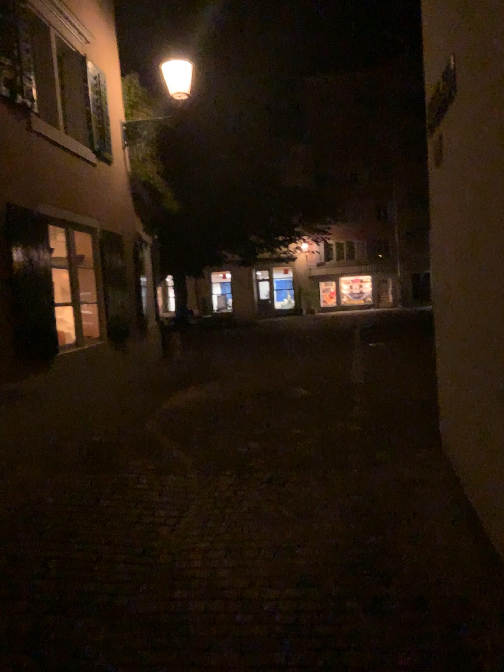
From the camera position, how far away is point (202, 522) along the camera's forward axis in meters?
3.56

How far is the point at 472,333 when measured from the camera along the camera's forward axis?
3.00m

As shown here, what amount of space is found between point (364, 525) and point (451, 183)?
196 cm

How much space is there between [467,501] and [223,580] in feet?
4.70

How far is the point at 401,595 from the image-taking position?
2.56 metres

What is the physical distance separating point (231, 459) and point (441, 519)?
1955 millimetres

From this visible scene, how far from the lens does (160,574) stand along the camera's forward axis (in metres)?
2.97

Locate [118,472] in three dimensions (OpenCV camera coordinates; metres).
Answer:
(-1.06, 1.15, 4.50)

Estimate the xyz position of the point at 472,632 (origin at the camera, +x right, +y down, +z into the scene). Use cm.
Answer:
(90, 123, 227)

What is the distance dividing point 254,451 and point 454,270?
2.51 metres

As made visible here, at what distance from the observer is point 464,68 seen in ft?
8.36

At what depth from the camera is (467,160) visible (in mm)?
2705

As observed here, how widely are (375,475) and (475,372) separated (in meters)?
1.37

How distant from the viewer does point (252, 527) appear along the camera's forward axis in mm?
3416

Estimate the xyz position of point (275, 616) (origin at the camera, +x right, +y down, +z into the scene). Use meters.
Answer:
(0.11, 1.28, 2.51)

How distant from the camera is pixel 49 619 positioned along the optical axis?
2.63m

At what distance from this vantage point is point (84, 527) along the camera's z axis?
3588mm
